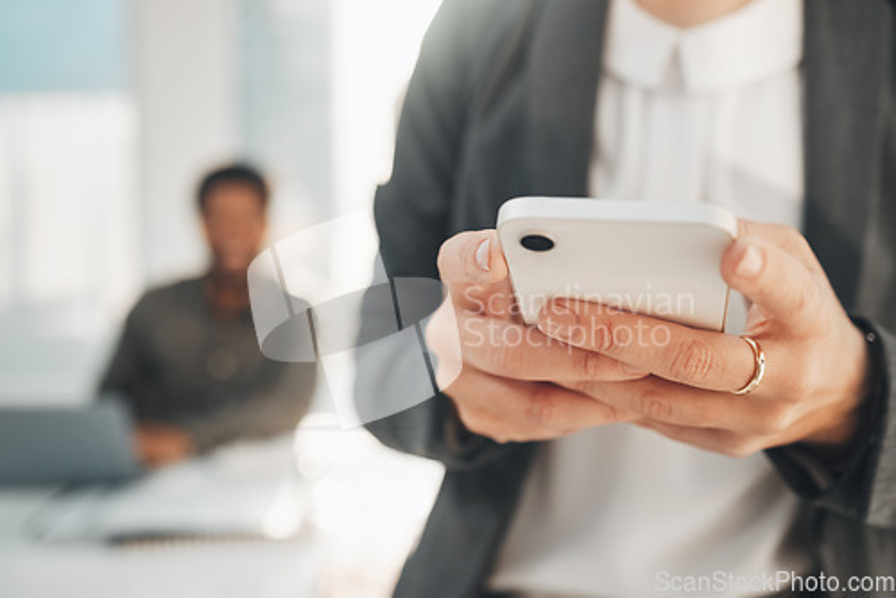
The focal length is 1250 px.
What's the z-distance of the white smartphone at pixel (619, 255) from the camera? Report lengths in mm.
Looks like 398 mm.
